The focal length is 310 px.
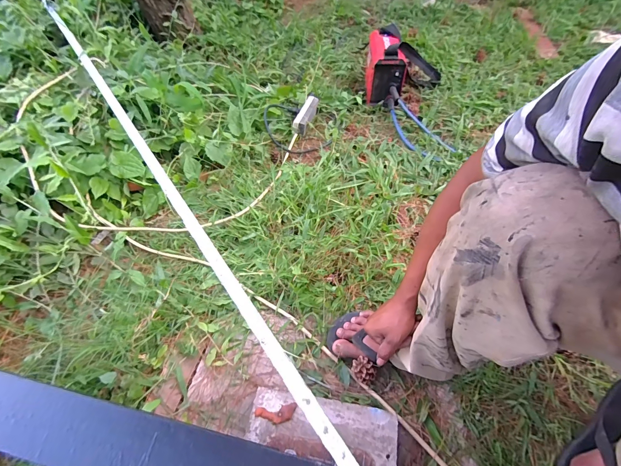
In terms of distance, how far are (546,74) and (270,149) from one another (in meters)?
1.17

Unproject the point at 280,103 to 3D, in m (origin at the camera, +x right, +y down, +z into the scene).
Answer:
(-0.110, -0.472, 1.146)

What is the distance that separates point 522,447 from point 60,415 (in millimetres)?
722

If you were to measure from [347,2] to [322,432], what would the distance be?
2113 millimetres

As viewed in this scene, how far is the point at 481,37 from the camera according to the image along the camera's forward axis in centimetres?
145.5

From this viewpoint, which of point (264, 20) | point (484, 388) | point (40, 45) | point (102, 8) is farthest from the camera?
point (264, 20)

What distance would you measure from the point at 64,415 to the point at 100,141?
85.3 cm

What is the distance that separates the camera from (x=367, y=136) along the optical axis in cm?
109.1

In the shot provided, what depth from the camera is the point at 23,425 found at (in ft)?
1.21

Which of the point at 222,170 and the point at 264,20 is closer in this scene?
the point at 222,170

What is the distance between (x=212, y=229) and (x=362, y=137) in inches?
23.76

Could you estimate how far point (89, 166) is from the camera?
88.5cm

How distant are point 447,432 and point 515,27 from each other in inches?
70.53

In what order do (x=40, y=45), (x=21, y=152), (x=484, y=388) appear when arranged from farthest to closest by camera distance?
(x=40, y=45) → (x=21, y=152) → (x=484, y=388)

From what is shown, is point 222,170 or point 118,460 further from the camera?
point 222,170

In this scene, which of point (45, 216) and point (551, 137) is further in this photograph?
point (45, 216)

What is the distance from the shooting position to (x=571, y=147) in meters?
0.21

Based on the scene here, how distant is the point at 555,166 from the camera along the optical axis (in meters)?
0.24

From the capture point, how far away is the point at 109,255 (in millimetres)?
730

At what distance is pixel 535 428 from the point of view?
1.778 ft

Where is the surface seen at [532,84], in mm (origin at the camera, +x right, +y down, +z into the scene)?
(862, -574, 1221)

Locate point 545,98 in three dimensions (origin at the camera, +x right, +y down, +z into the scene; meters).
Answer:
(0.189, -0.108, 0.253)

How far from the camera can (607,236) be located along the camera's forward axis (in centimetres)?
20.9
